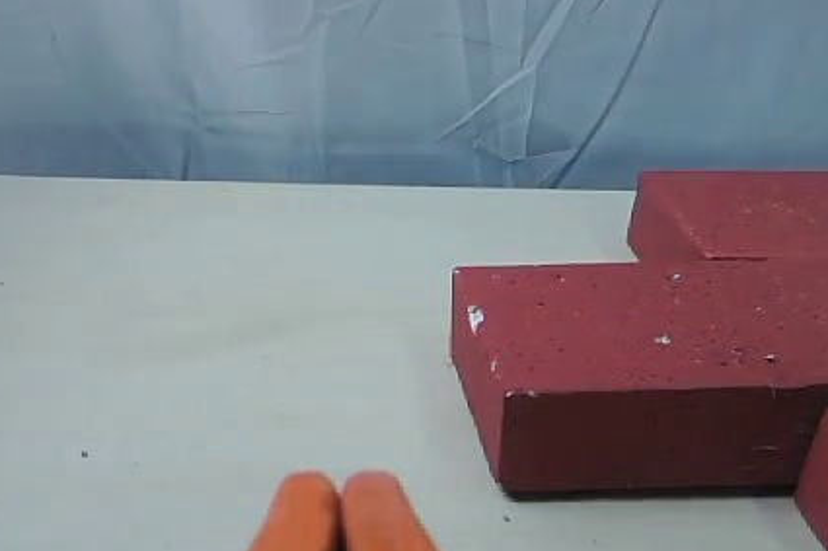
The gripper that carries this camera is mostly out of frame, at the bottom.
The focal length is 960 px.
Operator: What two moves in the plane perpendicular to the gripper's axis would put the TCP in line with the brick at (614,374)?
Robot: right 11.4 centimetres, then down 9.5 centimetres
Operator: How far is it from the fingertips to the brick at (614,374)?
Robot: 29.1 centimetres
